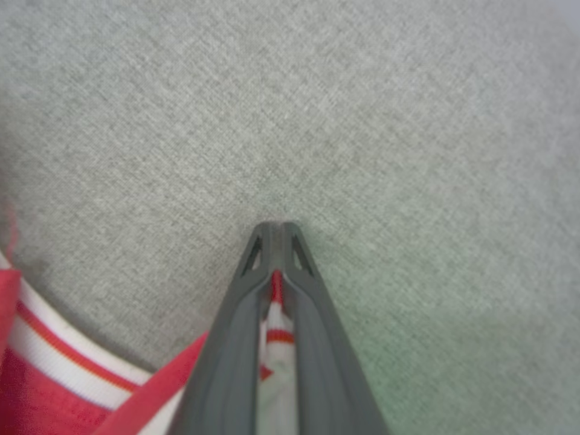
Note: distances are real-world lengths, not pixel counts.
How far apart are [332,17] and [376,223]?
73mm

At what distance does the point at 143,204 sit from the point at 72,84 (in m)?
0.043

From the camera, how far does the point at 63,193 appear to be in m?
0.085

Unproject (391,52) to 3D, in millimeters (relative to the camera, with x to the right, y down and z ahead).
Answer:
(36, -59, 106)

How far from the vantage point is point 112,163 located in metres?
0.088

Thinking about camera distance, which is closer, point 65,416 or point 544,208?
point 65,416

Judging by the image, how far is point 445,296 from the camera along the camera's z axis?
0.108m

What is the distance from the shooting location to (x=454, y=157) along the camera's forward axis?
0.110 metres

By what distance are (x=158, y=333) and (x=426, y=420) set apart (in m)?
0.099

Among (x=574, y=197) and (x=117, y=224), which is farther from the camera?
(x=574, y=197)

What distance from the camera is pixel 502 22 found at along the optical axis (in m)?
0.120

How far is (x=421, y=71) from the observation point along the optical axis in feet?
0.357

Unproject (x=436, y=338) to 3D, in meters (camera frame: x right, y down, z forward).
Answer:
(0.052, 0.043, 0.107)

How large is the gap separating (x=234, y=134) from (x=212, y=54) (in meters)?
0.027

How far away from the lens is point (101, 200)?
8.7 centimetres

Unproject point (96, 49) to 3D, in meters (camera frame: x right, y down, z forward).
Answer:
(-0.061, -0.053, 0.087)

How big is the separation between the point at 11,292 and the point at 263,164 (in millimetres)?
80

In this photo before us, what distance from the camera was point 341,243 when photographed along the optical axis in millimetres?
101

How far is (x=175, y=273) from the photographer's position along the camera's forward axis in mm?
91

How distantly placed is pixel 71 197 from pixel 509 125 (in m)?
0.158

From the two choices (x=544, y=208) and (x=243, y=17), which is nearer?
(x=243, y=17)
